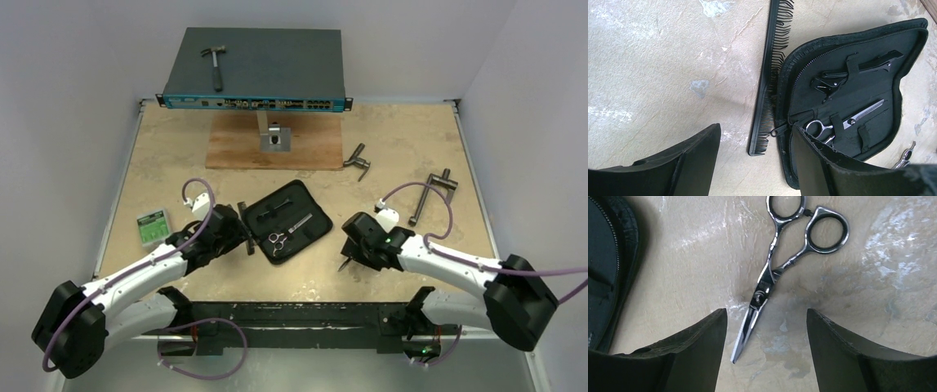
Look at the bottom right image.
Prompt: Could you estimate how far the open case at (589,257) is from the fingertips of the gripper? Measure in mm.
Response: The gap between the jaw tips and the open case at (589,257) is about 148 mm.

